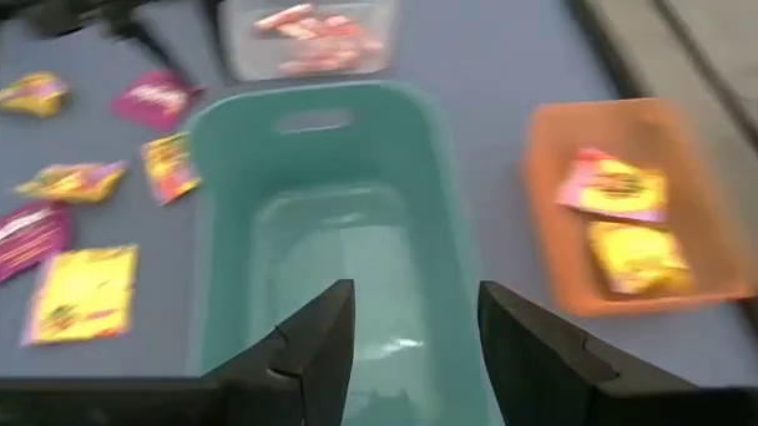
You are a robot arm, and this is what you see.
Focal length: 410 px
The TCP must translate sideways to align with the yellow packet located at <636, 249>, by 0.20 metres to the right.
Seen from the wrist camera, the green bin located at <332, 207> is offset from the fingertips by 0.06 metres to the left.
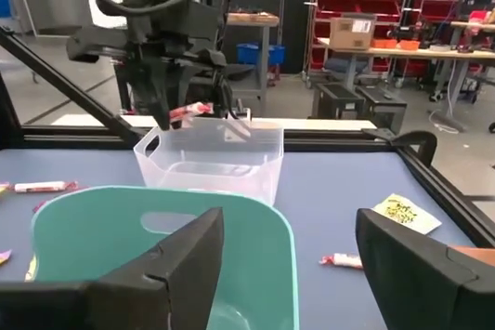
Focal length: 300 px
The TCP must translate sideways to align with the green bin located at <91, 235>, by 0.15 metres to the left.
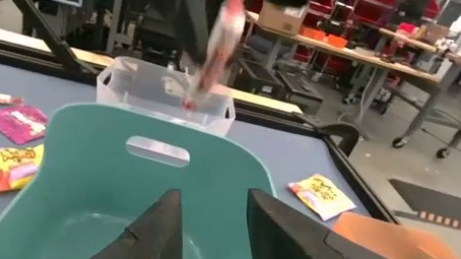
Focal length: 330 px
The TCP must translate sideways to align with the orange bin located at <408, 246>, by 0.24 metres to the right.
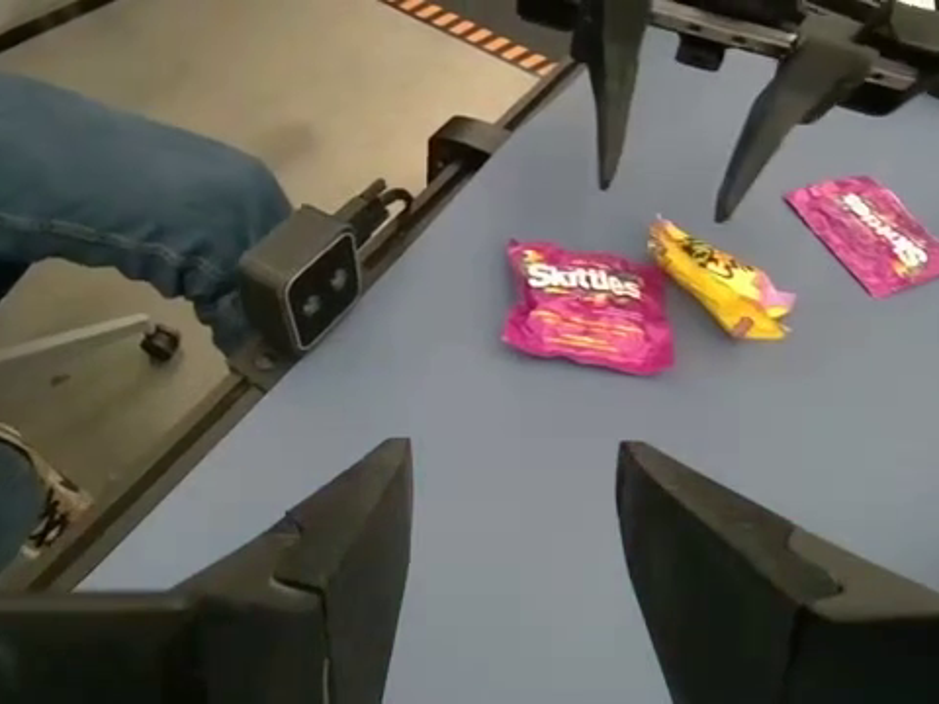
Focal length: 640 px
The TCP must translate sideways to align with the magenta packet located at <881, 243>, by 0.23 metres to the right.
